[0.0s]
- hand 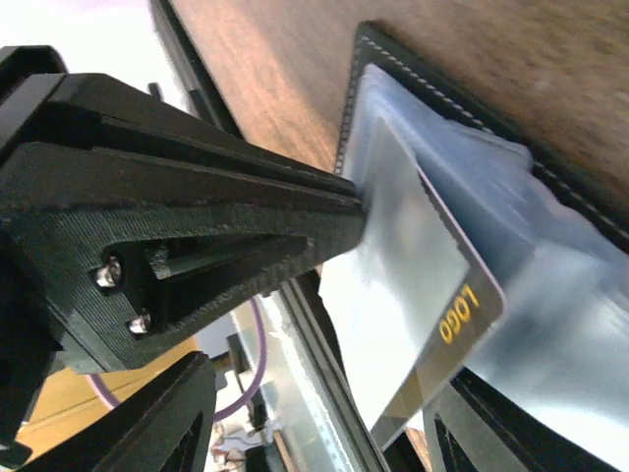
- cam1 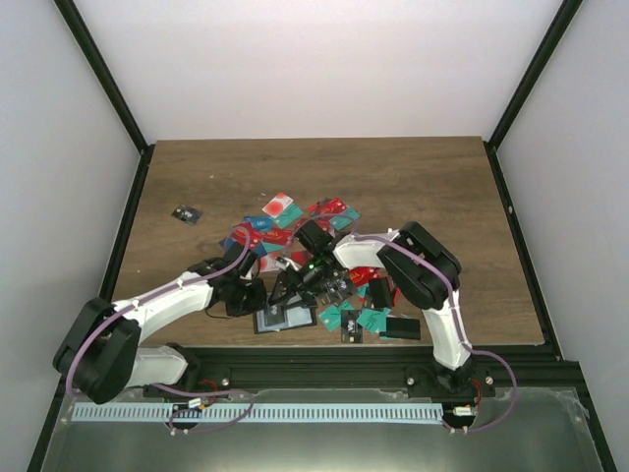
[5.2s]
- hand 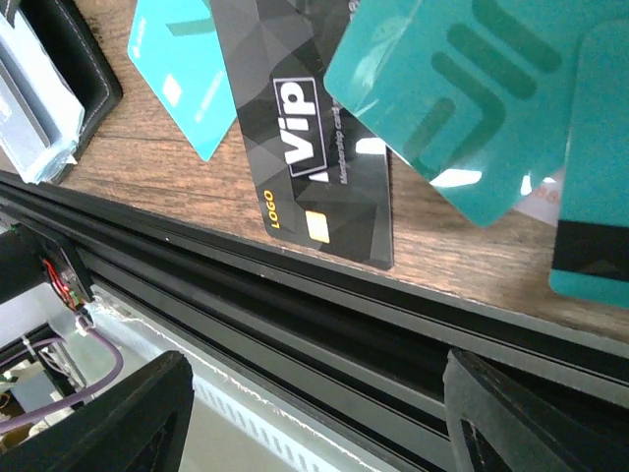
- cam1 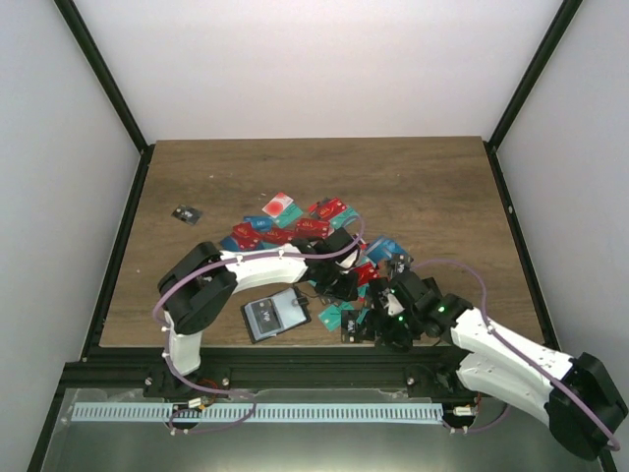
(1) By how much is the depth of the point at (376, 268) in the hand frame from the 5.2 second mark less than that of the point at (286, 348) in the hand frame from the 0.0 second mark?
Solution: 20.2 centimetres
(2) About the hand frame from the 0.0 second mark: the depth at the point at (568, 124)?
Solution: 6.4 centimetres
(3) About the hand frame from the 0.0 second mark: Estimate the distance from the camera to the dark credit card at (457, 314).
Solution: 6.9 centimetres
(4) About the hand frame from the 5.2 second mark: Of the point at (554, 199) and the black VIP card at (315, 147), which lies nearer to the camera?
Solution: The point at (554, 199)
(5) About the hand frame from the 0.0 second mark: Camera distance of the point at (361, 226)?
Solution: 10.3 centimetres
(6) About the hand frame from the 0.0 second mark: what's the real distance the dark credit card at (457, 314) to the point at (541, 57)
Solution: 4.6 centimetres
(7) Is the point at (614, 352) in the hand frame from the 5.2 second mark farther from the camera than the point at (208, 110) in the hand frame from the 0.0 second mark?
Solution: Nope
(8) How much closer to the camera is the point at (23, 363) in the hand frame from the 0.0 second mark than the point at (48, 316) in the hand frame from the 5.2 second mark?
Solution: 58.7 centimetres
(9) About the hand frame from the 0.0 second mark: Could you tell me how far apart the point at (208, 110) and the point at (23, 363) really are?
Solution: 27.7 centimetres
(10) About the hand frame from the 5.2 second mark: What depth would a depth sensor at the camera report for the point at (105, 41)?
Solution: 15.7 centimetres
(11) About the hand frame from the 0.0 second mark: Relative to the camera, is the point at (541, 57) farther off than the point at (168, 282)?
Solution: Nope
